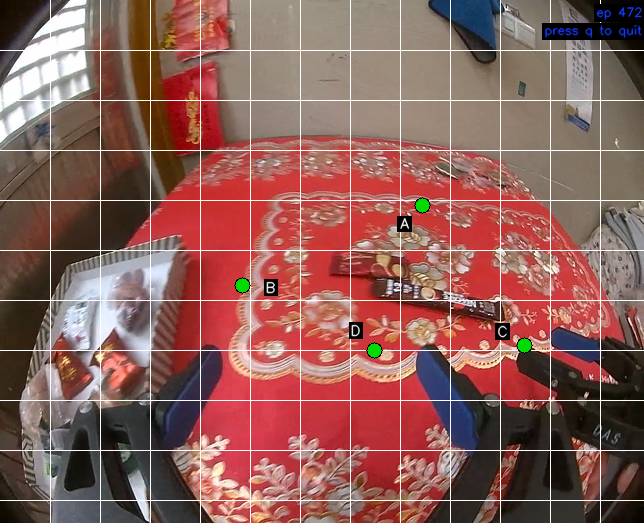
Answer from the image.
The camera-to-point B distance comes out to 24.7 centimetres.
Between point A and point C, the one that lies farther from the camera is point A.
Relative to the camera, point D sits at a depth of 19.7 centimetres.
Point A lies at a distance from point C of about 25.0 centimetres.
